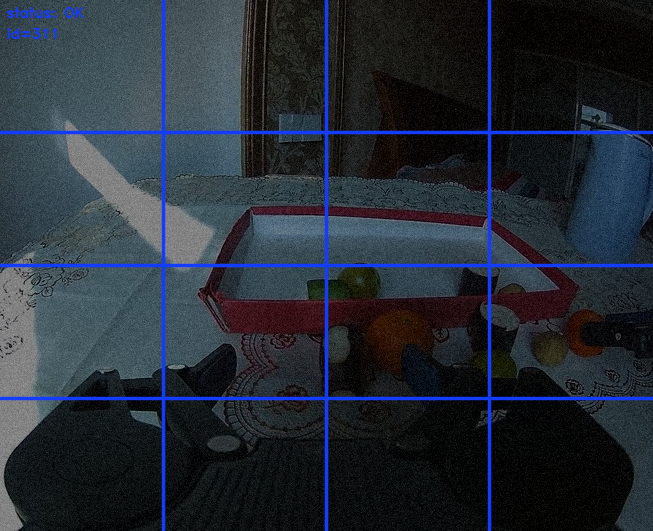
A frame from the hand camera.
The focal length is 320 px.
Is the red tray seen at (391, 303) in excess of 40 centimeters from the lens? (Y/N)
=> N.
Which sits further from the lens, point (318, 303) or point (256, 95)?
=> Point (256, 95).
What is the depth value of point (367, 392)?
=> 18.1 centimeters.
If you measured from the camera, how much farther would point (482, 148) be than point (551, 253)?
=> 164.4 centimeters.
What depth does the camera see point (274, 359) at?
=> 19.8 centimeters.
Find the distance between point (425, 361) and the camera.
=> 11.4 centimeters.
